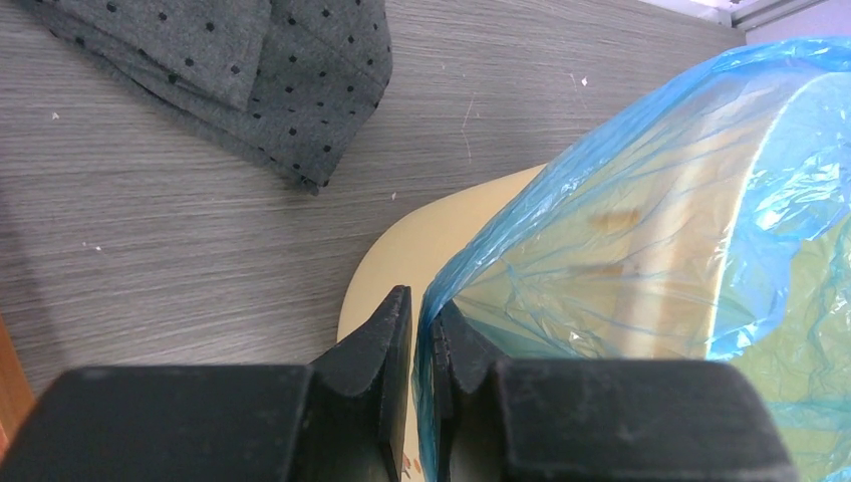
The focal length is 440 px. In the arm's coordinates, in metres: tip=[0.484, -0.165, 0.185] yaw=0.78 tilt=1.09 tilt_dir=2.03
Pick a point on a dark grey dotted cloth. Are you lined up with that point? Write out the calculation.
Dark grey dotted cloth: pixel (264, 70)
Spot straight below the gripper: (293, 297)
Offset right in the image: about -0.033 m
Offset up in the image: about 0.131 m
Image right, in the arm's axes = (cos(yaw), sin(yaw)) = (cos(0.78), sin(0.78)) = (0.711, 0.703)
Image up, in the arm's axes = (-sin(yaw), cos(yaw)) = (-0.703, 0.711)
Move = offset right * image right + offset up * image up = -0.033 * (0.711, 0.703) + 0.131 * (-0.703, 0.711) = (-0.116, 0.070) m
Goal = tip + move = (0.484, -0.165) + (-0.116, 0.070) = (0.368, -0.095) m
Length of the move = sqrt((-0.116)^2 + 0.070^2) = 0.135 m
Lined up (within 0.02 m)? 0.135 >= 0.02, so no
